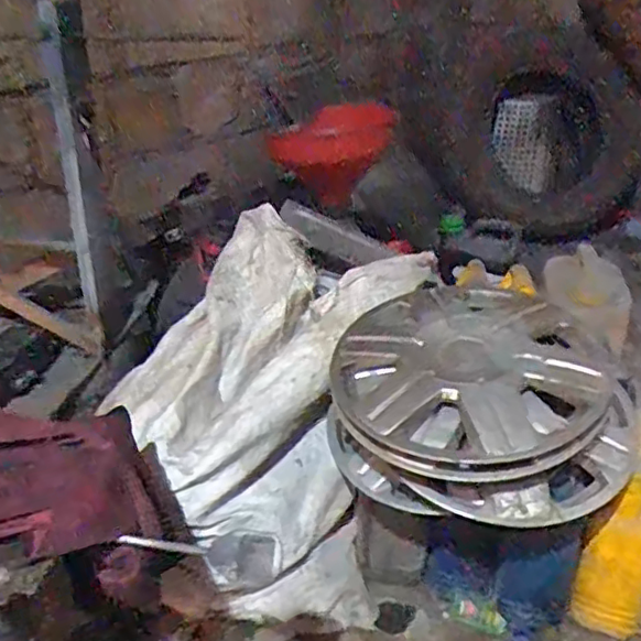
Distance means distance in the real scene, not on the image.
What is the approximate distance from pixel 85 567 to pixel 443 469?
0.39 m

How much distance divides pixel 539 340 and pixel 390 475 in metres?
0.26

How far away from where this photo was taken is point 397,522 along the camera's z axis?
1005 millimetres

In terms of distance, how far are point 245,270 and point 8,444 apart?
1.516ft

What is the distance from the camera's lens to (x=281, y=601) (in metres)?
0.96

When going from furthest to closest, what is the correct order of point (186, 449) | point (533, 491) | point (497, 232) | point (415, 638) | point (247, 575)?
point (497, 232) → point (415, 638) → point (186, 449) → point (533, 491) → point (247, 575)

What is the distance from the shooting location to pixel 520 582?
0.97 m

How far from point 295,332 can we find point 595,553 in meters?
0.52

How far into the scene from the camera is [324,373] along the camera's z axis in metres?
0.92

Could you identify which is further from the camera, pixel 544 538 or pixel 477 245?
pixel 477 245

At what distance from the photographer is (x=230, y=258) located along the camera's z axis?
3.406 ft

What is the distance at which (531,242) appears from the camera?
1579 millimetres

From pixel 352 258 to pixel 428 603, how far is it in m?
0.55

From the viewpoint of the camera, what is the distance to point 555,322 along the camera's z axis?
84.8cm

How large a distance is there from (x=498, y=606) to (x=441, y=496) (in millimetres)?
284

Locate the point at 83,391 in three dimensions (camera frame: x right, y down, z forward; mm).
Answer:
(-358, 107, 1012)

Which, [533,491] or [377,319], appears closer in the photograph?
[533,491]

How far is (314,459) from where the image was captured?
978 millimetres

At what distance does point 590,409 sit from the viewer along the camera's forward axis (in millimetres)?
761

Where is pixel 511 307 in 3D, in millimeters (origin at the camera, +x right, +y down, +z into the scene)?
(259, -17, 909)

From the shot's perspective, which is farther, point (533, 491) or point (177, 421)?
point (177, 421)

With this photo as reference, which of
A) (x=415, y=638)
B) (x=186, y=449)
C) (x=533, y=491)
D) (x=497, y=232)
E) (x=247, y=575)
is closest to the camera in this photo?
(x=247, y=575)

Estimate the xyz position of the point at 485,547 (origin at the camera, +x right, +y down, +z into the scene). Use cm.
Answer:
(24.3, 33.5, 98.9)
